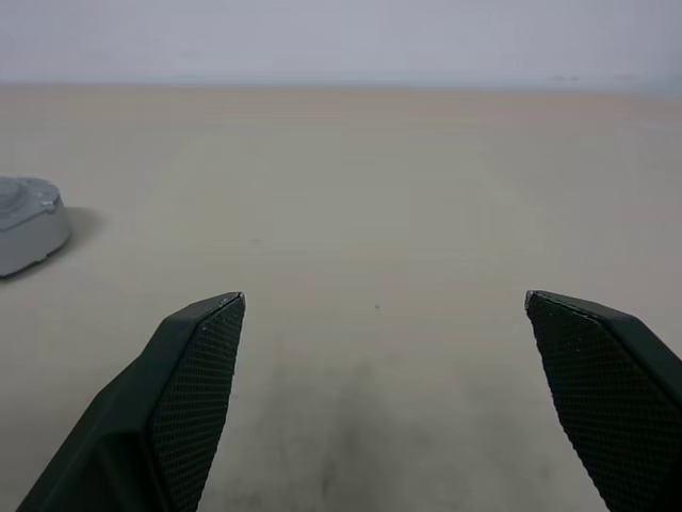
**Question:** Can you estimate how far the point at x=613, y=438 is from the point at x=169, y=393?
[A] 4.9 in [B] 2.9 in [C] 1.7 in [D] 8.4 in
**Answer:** [B] 2.9 in

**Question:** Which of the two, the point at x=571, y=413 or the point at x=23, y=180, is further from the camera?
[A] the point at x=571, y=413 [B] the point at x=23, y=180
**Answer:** [B] the point at x=23, y=180

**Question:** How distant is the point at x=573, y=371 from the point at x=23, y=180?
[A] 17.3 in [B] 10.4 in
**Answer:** [B] 10.4 in

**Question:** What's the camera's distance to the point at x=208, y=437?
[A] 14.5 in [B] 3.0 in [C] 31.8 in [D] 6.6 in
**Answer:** [B] 3.0 in

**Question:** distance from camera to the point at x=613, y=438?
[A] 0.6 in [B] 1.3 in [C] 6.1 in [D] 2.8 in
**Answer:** [D] 2.8 in

